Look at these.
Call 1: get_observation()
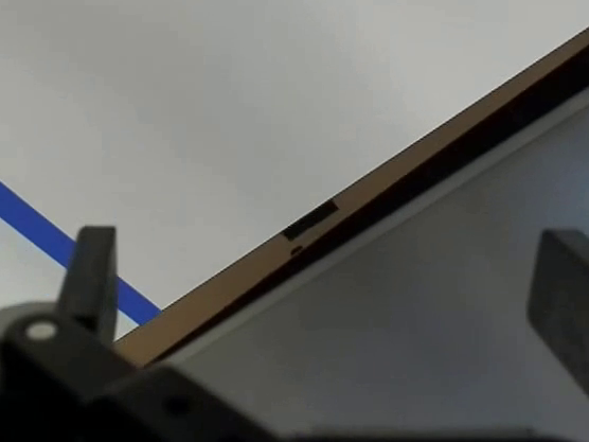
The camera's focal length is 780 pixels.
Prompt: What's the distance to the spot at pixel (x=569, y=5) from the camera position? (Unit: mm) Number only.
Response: 497

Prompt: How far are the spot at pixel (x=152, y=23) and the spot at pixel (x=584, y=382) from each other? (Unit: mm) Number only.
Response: 370

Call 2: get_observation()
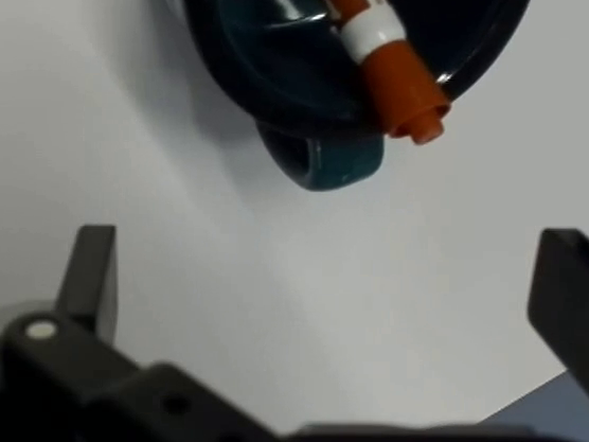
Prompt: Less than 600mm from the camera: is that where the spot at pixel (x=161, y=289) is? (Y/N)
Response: Y

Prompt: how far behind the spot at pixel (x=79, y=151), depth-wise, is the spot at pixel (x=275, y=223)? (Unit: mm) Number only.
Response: 48

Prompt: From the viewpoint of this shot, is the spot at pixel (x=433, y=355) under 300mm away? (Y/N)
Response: N

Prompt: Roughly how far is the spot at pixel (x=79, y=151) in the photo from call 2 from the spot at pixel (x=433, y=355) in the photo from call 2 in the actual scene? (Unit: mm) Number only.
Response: 217

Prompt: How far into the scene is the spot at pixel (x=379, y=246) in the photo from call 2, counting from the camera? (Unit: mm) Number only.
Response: 371

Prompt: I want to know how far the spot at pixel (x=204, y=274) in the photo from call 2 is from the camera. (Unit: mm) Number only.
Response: 346

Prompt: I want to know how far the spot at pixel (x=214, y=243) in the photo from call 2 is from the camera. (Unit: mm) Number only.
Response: 339

